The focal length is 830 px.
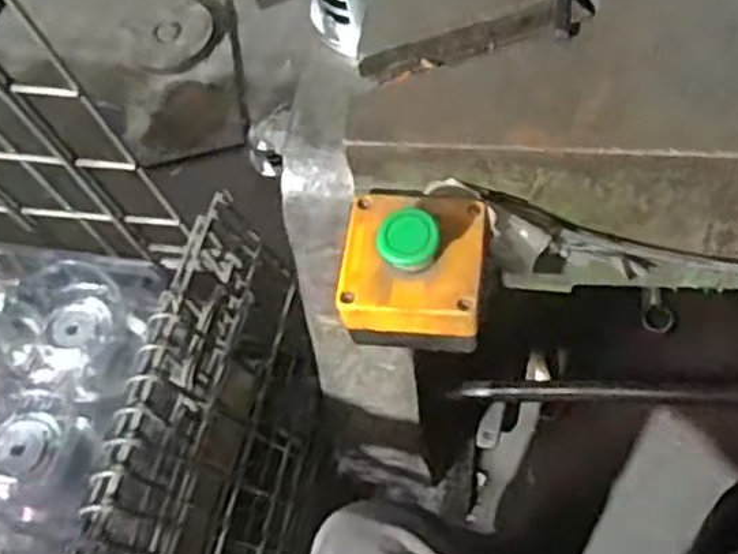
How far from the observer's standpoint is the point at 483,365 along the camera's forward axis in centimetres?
120.6

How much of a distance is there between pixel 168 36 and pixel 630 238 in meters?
1.112

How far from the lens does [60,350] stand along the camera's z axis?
0.828 m

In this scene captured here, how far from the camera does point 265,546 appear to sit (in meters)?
0.974

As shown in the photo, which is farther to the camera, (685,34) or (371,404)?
(371,404)

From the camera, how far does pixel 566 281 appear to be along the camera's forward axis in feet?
2.022

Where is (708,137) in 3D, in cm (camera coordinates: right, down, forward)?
(18.8, -7.7, 42.7)

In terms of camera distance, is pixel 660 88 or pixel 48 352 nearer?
pixel 660 88

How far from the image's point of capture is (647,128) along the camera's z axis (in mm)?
436

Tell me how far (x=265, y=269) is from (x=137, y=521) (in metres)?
0.261

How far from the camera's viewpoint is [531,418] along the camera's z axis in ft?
3.741

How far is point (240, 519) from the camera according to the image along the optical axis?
39.50 inches

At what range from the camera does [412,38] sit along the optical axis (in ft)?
1.598

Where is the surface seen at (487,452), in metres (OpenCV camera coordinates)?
(0.166, 0.229, 1.132)

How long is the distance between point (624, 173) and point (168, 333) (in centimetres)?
44.1

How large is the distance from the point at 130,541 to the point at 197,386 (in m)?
0.135

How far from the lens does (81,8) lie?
1541 millimetres

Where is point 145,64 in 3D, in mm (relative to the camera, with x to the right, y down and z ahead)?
(-357, -357, 1431)

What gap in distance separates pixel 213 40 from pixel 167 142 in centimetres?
20.1

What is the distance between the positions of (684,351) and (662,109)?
2.556 feet
